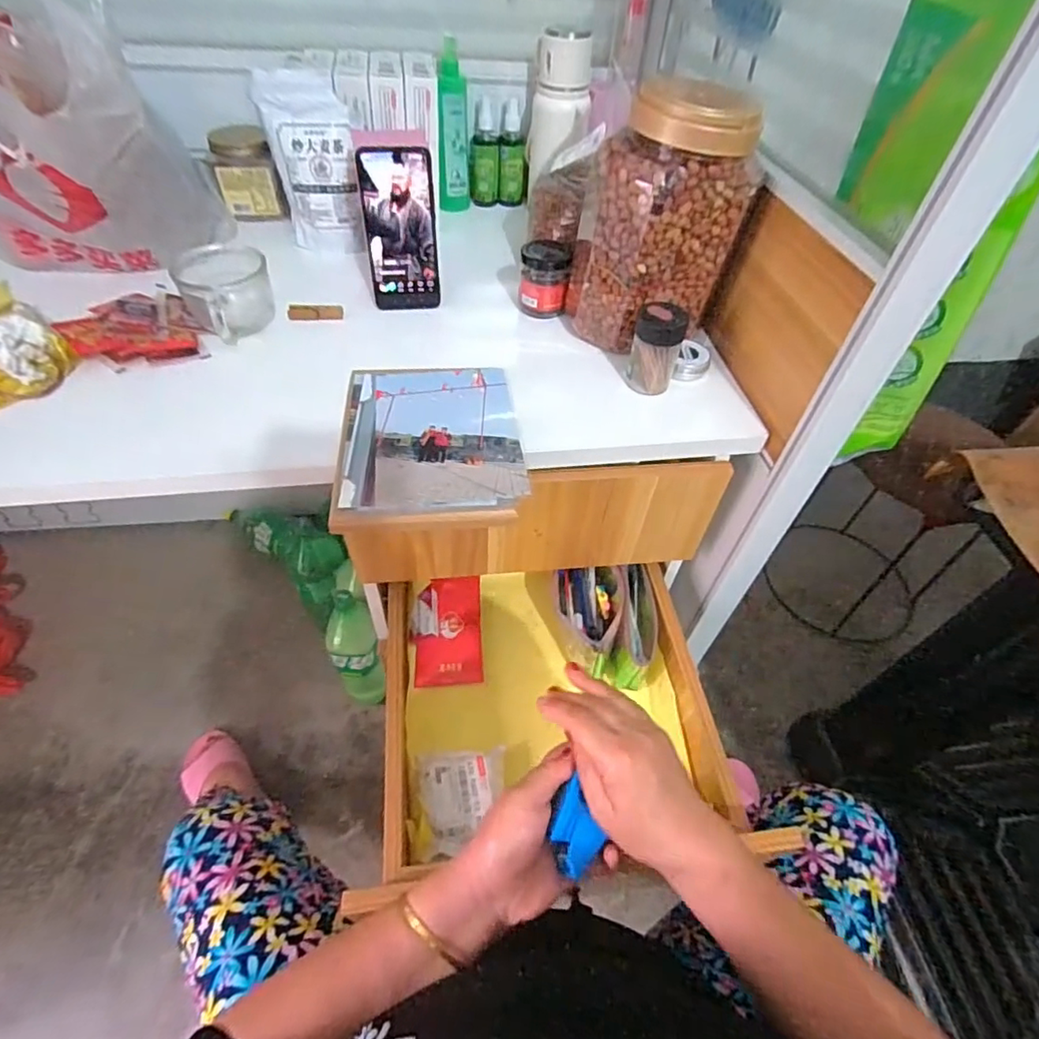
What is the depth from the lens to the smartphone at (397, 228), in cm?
63.3
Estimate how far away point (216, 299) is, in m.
0.564
